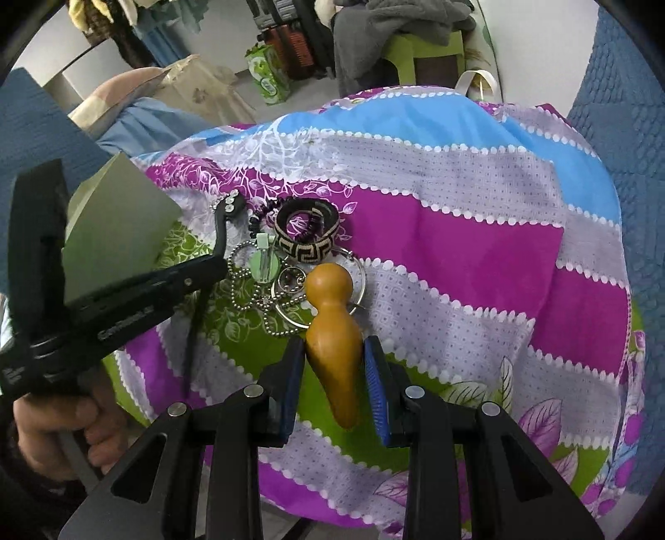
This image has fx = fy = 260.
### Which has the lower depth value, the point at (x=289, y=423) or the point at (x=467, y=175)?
point at (x=289, y=423)

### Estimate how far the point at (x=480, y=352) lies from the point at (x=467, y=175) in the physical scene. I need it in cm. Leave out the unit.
12.6

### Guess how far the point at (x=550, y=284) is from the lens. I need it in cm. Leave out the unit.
9.5

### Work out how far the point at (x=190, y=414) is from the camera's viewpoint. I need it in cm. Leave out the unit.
6.3

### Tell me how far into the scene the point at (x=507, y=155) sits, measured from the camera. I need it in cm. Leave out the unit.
13.3

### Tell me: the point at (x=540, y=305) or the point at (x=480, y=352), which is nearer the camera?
point at (x=540, y=305)

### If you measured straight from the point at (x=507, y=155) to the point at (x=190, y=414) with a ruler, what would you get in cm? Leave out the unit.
22.4

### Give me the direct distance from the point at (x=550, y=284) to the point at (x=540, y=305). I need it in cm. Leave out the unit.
1.3

